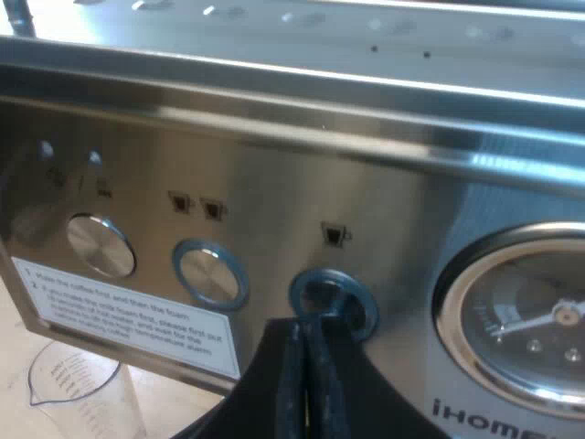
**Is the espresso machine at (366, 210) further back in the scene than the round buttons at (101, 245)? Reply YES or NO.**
NO

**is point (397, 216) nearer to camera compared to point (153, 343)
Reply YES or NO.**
YES

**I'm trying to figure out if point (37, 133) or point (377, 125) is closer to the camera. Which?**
That's point (377, 125).

